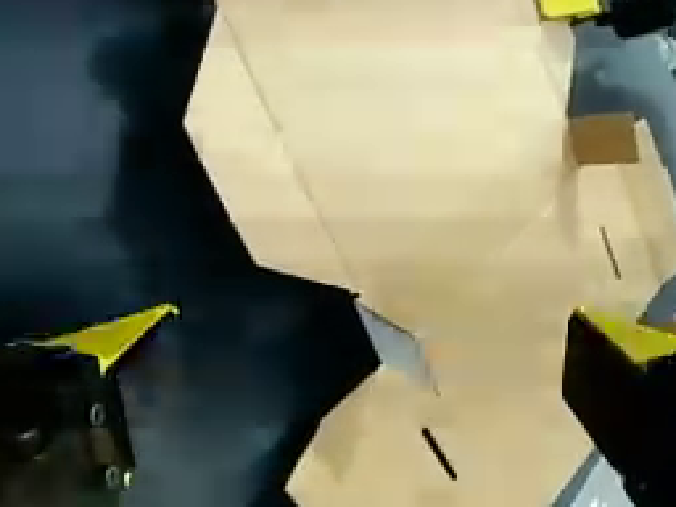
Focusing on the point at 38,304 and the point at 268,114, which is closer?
the point at 38,304

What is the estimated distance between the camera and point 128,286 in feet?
0.70

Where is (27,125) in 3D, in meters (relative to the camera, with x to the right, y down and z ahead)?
(-0.124, -0.044, 0.193)

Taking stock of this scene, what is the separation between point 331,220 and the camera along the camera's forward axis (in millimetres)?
248

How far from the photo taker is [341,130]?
25.0 centimetres

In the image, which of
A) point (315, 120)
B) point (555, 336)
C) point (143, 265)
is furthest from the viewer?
point (555, 336)

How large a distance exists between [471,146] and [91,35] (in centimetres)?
20.1

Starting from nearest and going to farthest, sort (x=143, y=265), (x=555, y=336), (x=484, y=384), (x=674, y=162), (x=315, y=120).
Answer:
(x=143, y=265)
(x=315, y=120)
(x=484, y=384)
(x=555, y=336)
(x=674, y=162)

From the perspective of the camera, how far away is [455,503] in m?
0.29

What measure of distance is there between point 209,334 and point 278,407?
0.05 metres

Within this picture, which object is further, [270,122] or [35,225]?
[270,122]

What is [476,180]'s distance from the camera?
0.30 metres

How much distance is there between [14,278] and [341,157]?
151 mm

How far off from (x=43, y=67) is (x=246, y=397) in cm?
16.2

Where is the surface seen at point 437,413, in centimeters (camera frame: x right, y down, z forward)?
(5.1, 8.7, 28.8)

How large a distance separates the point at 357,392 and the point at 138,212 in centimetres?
12.9

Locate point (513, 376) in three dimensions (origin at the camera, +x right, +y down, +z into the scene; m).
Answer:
(0.104, 0.078, 0.323)

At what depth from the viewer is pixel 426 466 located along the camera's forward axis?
0.28 meters

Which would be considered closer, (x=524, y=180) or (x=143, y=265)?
(x=143, y=265)

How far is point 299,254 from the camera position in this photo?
0.24 meters

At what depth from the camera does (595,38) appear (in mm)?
520

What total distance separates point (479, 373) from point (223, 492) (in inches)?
6.18

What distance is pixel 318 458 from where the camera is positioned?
0.797 ft
